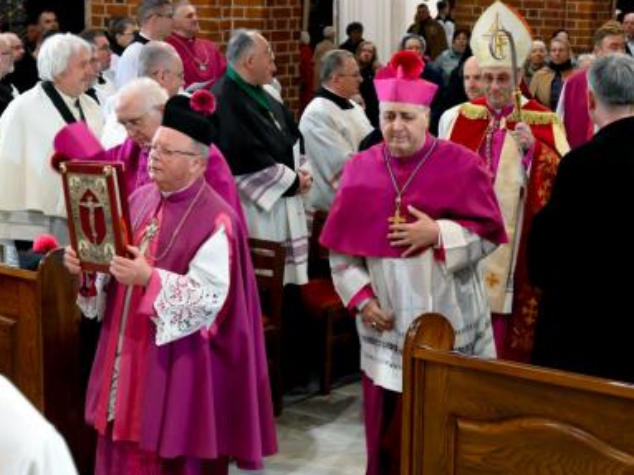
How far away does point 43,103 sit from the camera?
260 inches

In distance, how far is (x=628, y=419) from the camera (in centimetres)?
400

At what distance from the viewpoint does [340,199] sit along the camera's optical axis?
5436mm

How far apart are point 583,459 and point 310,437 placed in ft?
9.56

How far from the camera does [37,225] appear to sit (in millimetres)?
6614

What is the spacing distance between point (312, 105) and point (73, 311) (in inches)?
114

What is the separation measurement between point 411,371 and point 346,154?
376 centimetres

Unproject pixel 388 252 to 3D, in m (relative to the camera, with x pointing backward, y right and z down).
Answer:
(-5.30, 0.28, 0.06)

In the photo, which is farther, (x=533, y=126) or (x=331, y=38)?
(x=331, y=38)

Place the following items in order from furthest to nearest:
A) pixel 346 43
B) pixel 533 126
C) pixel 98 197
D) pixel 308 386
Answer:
pixel 346 43, pixel 308 386, pixel 533 126, pixel 98 197

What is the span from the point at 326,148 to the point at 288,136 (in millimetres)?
634

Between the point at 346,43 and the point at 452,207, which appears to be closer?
the point at 452,207

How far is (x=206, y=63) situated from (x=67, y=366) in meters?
3.56

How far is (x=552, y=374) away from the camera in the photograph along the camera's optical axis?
412cm

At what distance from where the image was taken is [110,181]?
177 inches

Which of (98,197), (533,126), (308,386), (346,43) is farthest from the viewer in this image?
(346,43)

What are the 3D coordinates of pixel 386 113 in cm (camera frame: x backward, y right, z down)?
(-530, 27, -49)

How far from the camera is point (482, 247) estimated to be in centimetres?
536

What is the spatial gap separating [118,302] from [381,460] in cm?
137

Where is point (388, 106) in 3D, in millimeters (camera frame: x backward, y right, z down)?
(-5275, 279, -512)

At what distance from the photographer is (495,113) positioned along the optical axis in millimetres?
6408

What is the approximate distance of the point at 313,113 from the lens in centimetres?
813

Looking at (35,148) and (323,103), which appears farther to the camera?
(323,103)
